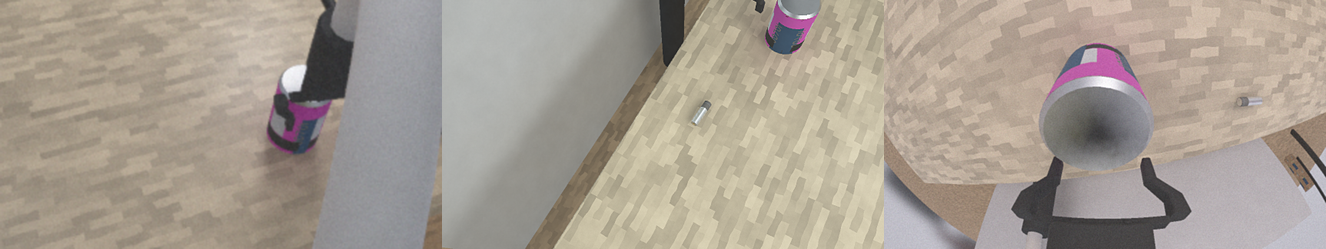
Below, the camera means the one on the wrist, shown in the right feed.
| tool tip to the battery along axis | 8cm |
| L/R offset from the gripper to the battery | 22cm right |
